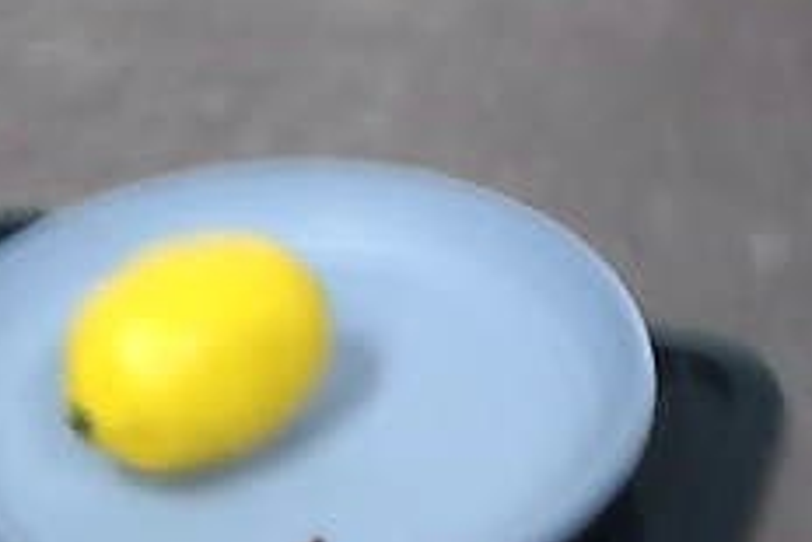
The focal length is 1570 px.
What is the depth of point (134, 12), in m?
0.676
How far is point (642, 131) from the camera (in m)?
0.563
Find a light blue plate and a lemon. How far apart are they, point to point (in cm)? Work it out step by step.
Light blue plate: pixel (474, 424), depth ≈ 41.3 cm
Lemon: pixel (201, 344), depth ≈ 38.0 cm
Gap across the image ≈ 7.3 cm
Depth gap = 41.3 - 38.0 = 3.3 cm
Distance = √(gap across the image² + depth gap²) = √(7.3² + 3.3²) = 8.0 cm
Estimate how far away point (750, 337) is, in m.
0.459
